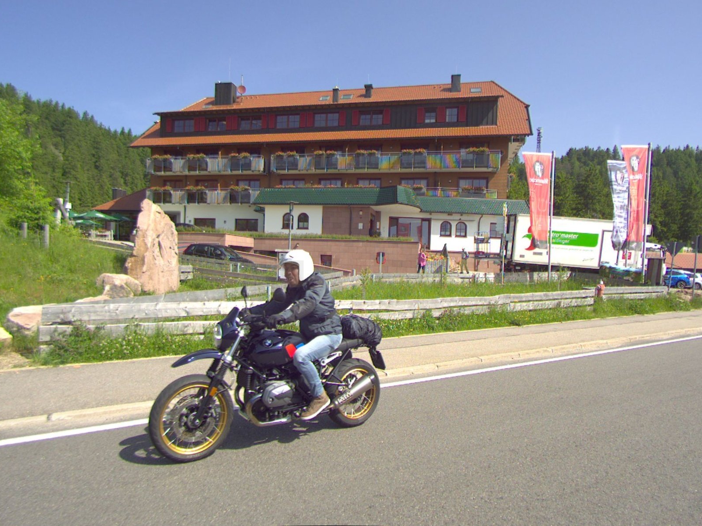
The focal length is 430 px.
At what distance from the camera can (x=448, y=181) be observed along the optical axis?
37.5 m

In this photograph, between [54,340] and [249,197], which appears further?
[249,197]

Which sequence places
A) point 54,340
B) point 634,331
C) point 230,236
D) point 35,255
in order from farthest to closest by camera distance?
1. point 230,236
2. point 634,331
3. point 35,255
4. point 54,340

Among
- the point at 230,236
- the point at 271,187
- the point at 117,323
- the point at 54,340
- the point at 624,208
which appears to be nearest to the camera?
the point at 54,340

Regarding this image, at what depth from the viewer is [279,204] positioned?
111 ft

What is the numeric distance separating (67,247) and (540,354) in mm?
11313

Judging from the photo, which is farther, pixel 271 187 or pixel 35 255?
pixel 271 187

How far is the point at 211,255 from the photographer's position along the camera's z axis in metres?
20.6

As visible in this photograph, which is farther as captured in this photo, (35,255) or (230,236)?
(230,236)

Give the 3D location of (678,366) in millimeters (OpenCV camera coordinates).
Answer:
(5221, 1593, 7091)

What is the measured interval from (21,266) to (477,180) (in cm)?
3966

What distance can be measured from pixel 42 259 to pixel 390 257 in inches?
849

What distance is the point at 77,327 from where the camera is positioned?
596cm

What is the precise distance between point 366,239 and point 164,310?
23.0 metres

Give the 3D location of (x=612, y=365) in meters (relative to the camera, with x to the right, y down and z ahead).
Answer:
(4.16, 1.57, 7.03)

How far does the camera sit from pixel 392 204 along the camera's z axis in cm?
3263

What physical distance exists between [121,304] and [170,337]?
2.82 ft

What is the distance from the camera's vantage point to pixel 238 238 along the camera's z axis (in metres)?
28.9

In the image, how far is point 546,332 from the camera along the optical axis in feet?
31.9

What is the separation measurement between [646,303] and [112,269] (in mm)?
17334

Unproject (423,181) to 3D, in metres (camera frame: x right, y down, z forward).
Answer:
(6.39, -6.98, 38.71)

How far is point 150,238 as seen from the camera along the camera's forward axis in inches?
433

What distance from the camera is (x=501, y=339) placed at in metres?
8.65
